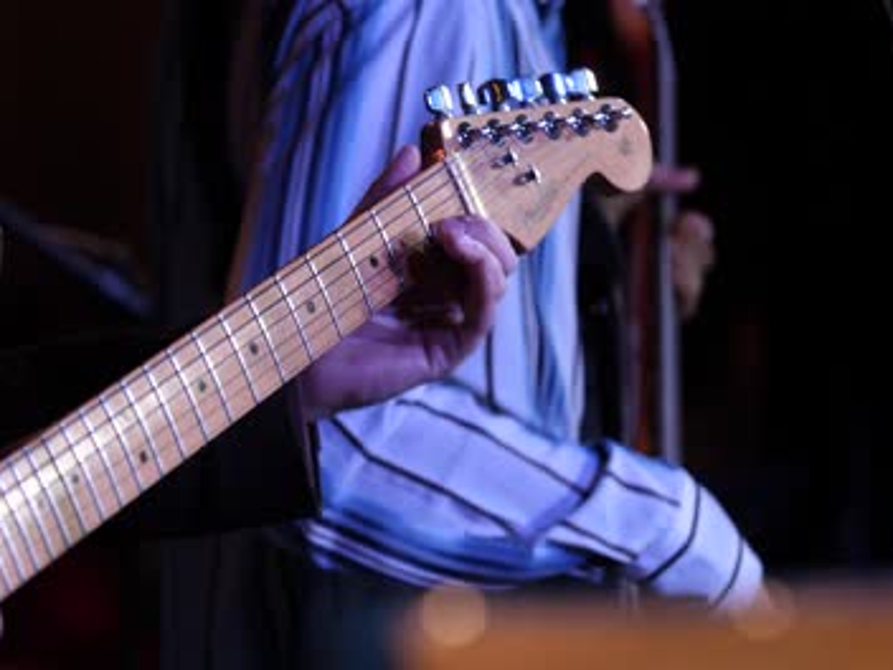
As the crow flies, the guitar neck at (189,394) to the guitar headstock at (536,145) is 1.0 ft.
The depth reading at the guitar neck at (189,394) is 5.5 ft.
